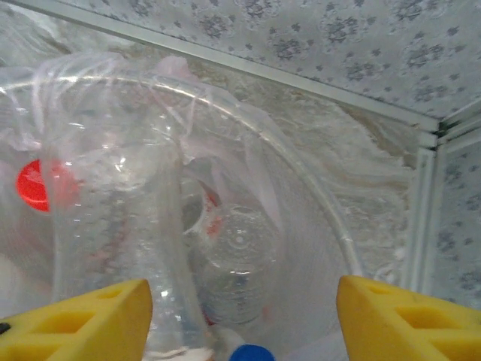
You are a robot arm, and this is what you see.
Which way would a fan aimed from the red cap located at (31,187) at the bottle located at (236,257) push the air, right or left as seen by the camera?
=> right
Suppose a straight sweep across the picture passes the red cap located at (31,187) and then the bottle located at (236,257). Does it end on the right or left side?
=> right
